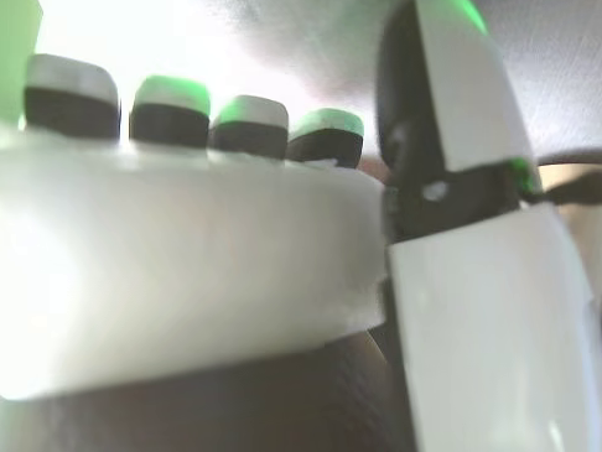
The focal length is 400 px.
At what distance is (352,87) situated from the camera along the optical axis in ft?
0.428

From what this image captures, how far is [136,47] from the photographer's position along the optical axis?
11.9cm

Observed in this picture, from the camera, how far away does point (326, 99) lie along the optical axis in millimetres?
138

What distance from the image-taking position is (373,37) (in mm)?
110
